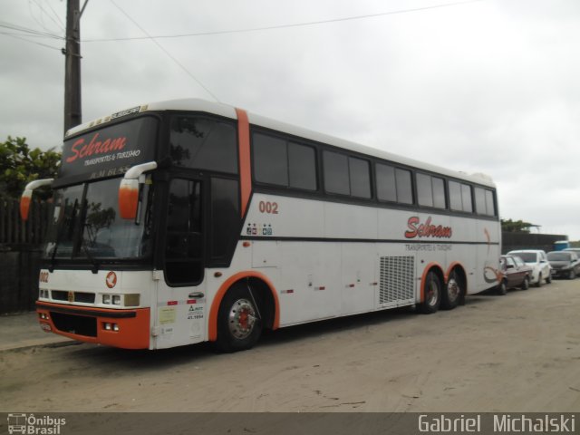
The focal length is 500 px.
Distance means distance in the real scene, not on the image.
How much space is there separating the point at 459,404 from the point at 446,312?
851 centimetres

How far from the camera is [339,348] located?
826 cm

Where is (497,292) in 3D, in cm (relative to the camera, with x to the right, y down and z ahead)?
(782, 281, 1866)

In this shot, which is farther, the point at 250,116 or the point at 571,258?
the point at 571,258

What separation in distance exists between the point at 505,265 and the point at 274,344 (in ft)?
46.5

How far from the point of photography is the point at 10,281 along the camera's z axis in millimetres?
10672

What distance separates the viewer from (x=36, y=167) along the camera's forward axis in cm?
1238

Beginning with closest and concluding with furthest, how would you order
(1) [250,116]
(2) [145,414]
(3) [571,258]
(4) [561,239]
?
(2) [145,414], (1) [250,116], (3) [571,258], (4) [561,239]

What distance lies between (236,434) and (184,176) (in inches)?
147

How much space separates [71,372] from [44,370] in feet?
1.36

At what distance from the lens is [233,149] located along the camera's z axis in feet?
25.3

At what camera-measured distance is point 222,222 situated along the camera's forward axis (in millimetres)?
7426

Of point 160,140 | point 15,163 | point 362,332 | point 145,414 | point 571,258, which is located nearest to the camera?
point 145,414

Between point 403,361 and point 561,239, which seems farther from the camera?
point 561,239

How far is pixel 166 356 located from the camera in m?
7.62

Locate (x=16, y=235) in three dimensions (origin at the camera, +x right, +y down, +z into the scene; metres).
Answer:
(-6.00, 0.39, 10.91)

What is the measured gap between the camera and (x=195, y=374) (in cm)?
646

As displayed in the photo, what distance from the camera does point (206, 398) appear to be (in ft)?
17.7

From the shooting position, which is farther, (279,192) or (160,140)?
(279,192)

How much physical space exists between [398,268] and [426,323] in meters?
1.36

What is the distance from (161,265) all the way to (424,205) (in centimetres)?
796

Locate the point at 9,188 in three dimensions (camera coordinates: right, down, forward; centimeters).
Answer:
(-687, -72, 1216)

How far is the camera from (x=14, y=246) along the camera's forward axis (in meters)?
10.8
